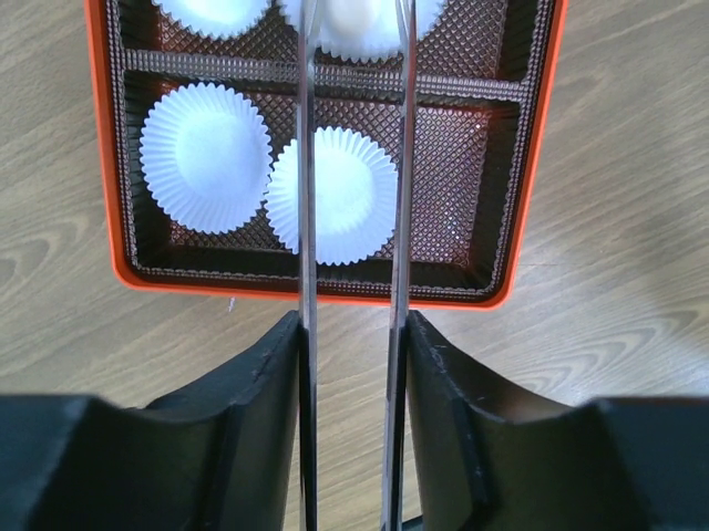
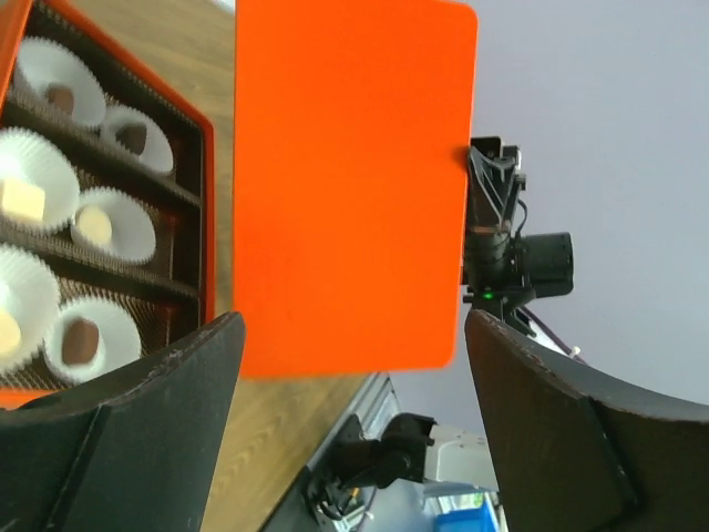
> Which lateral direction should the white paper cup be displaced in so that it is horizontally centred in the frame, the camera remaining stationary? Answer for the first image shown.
Right.
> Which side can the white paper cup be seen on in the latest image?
Left.
